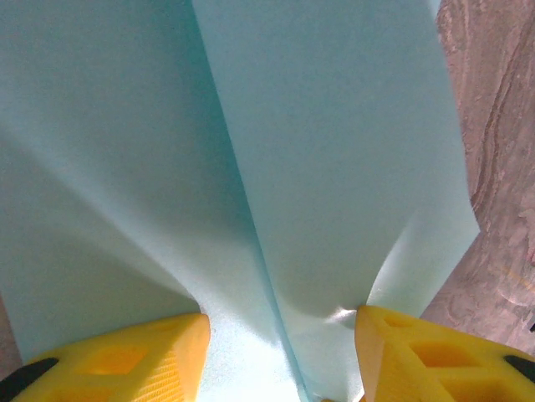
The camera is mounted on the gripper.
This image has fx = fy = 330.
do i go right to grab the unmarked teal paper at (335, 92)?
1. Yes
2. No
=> 1
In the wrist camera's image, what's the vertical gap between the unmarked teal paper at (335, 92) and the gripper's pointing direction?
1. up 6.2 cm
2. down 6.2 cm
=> 1
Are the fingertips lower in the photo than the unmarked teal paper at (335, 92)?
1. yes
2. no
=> 1
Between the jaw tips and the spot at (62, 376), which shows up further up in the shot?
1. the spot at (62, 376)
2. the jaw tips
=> 2
